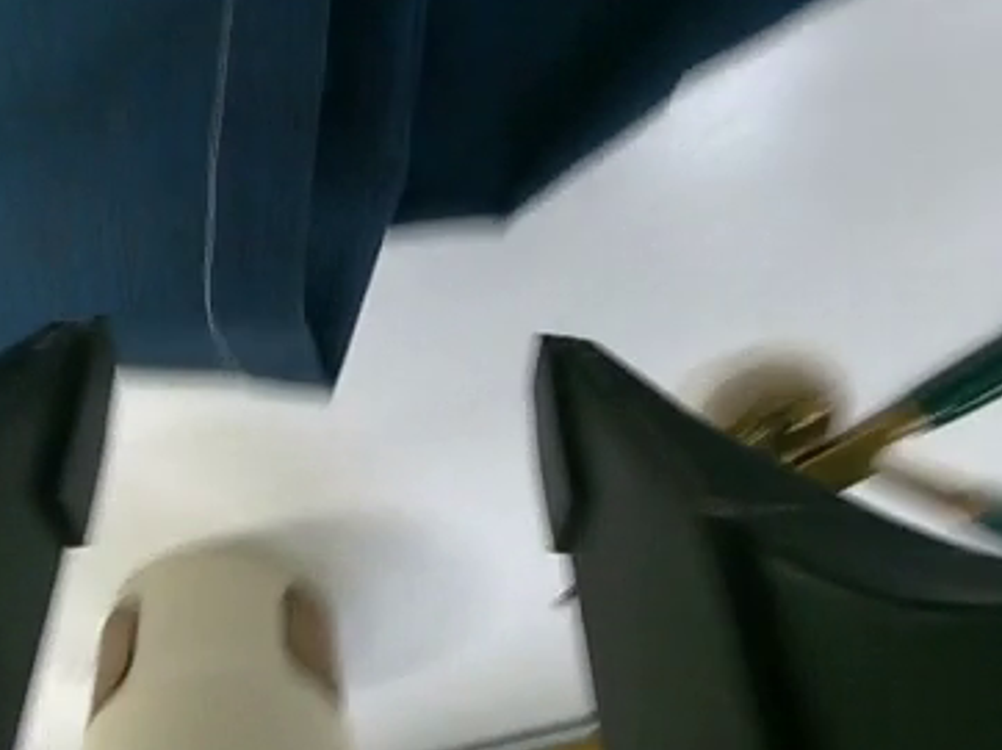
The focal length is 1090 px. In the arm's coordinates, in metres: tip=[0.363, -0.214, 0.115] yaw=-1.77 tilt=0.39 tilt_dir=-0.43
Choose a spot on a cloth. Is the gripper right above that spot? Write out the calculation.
Cloth: pixel (142, 15)
Where the gripper would land: (302, 205)
Gap right in the image ≈ -0.027 m
Gap up in the image ≈ 0.028 m
Image right, in the arm's axes = (cos(yaw), sin(yaw)) = (cos(-1.77), sin(-1.77)) = (-0.198, -0.980)
Image up, in the arm's axes = (-sin(yaw), cos(yaw)) = (0.980, -0.198)
Move = gap right · image right + gap up · image up = -0.027 · (-0.198, -0.980) + 0.028 · (0.980, -0.198) = (0.033, 0.021) m
Target = tip + move = (0.363, -0.214) + (0.033, 0.021) = (0.396, -0.193) m
Distance to move = √(0.033² + 0.021²) = 0.039 m
Lined up (within 0.02 m)? 0.039 ≥ 0.02, so no
